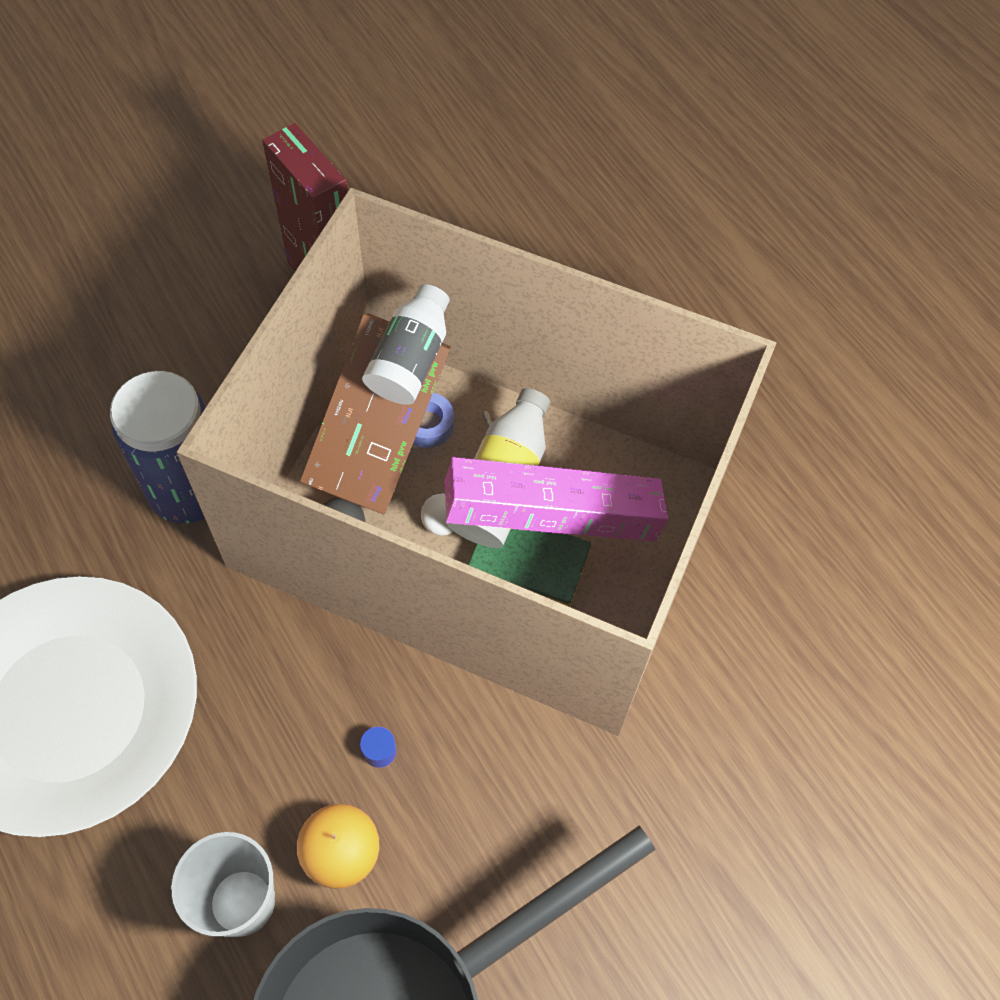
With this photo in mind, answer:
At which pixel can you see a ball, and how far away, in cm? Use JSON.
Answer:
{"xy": [435, 515], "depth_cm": 112.7}

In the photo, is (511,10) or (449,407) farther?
(511,10)

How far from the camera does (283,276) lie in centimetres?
130.0

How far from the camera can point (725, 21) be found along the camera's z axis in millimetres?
1500

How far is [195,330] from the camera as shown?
1265 millimetres

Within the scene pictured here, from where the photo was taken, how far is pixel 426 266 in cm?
111.6

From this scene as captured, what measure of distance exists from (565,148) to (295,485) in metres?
0.528

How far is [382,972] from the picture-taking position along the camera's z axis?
3.196 ft

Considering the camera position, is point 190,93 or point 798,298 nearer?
point 798,298

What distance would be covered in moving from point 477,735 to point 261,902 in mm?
229

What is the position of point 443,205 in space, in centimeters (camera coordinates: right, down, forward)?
(-6.4, -33.2, 135.2)

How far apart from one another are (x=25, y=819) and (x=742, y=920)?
0.608m

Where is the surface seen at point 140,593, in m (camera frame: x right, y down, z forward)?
(-0.330, 0.086, 1.101)

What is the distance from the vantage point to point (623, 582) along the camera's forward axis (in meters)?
1.140

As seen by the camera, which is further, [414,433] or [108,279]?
[108,279]

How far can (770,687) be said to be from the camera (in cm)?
109.8

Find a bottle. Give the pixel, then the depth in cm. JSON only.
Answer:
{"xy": [408, 347], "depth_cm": 104.2}

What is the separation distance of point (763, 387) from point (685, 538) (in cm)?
20.1

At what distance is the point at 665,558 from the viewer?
3.781 feet
